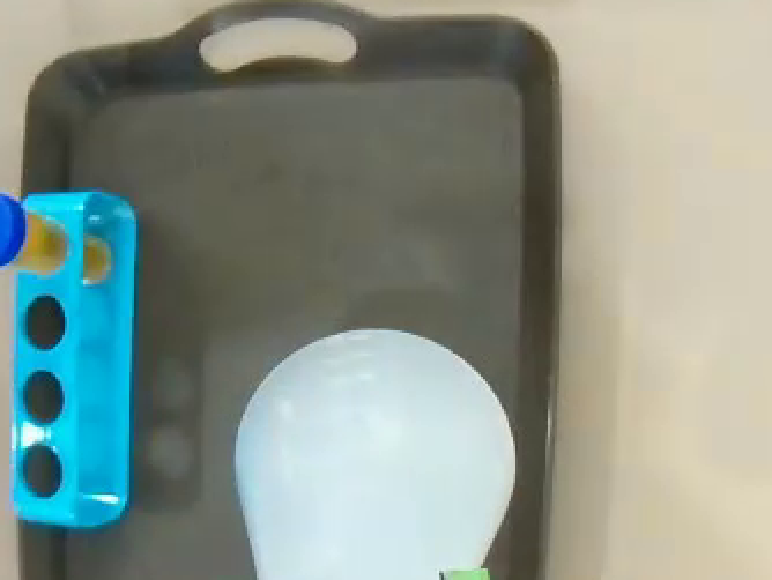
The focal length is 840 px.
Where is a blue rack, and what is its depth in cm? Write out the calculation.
Location: (93, 393)
Edges: (70, 530), (78, 193)
Span in pixels = √((78 − 70)² + (530 − 193)²) = 337 px
Real span ≈ 17.2 cm
Distance from the camera = focal length × real span / span in pixels = 840 × 17.2 / 337 = 42.9 cm
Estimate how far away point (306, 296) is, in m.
0.430
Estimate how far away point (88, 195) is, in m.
0.412
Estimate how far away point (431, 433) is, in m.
0.206
